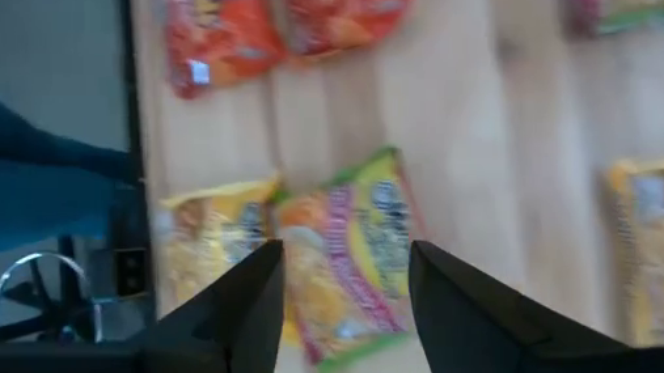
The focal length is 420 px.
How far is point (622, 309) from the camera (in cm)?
27.9
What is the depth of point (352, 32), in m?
0.314
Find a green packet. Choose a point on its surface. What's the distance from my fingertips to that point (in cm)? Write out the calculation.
Where the fingertips would meet: at (351, 258), depth: about 10.9 cm
Green packet: at (349, 224), depth: about 30.4 cm
Ahead = object depth - fingertip depth = 30.4 - 10.9 = 19.5 cm
Right of the fingertips: about 1.7 cm
Down from the fingertips: about 0.9 cm
Distance = sqrt(ahead^2 + right^2 + down^2) = sqrt(19.5^2 + 1.7^2 + 0.9^2) = 19.6 cm
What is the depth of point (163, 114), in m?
0.408
